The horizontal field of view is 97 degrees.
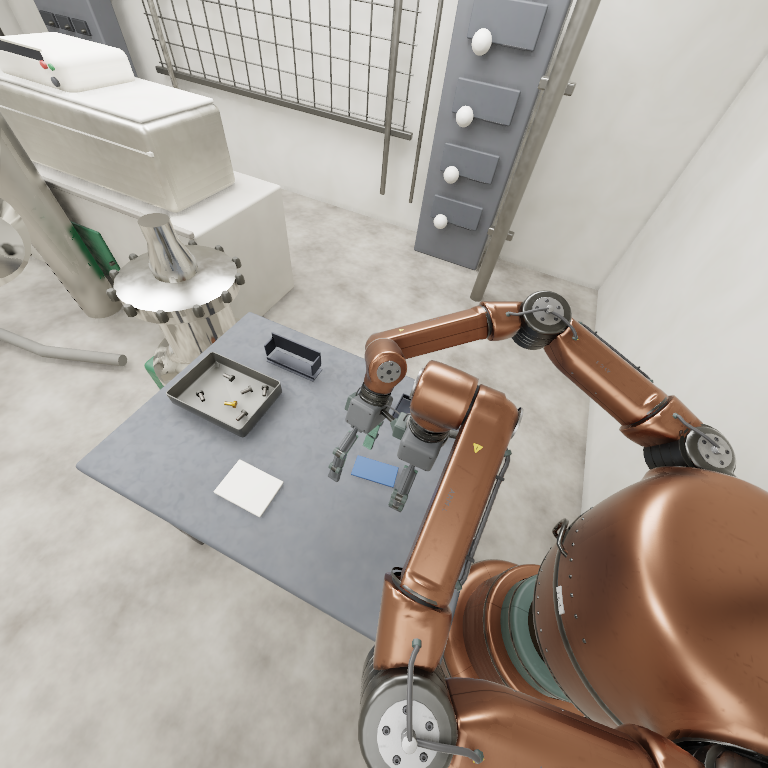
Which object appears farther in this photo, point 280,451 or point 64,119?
point 64,119

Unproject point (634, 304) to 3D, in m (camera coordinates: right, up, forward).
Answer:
(1.587, 0.504, 2.153)

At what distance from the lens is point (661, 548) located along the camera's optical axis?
0.48 meters

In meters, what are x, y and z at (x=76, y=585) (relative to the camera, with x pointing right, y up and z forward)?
(-1.233, -0.808, 1.363)

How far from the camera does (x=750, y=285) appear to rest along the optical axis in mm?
1243

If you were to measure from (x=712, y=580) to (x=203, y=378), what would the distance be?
1.21m

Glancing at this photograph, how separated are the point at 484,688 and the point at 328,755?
47.75 inches

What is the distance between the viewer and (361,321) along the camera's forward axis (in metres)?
2.48

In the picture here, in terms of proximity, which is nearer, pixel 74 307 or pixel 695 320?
pixel 695 320

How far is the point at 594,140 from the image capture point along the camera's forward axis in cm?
233.7

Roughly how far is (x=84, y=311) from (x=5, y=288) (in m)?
0.69

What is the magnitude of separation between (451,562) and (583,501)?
5.704 feet

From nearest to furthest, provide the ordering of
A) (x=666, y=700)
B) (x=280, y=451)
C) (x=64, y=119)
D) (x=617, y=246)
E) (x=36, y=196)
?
(x=666, y=700), (x=280, y=451), (x=64, y=119), (x=36, y=196), (x=617, y=246)

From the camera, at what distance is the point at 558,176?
2561 millimetres

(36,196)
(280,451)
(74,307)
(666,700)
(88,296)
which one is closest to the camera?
(666,700)

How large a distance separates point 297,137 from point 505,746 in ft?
13.12

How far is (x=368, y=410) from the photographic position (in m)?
0.67

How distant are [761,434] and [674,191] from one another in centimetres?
211.8

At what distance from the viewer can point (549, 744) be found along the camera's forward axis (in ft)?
1.15

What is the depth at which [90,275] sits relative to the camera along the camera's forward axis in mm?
2062

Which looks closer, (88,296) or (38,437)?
(38,437)

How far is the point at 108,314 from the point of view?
7.410 ft

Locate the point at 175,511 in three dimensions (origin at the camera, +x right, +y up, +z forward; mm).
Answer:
(-504, -308, 822)
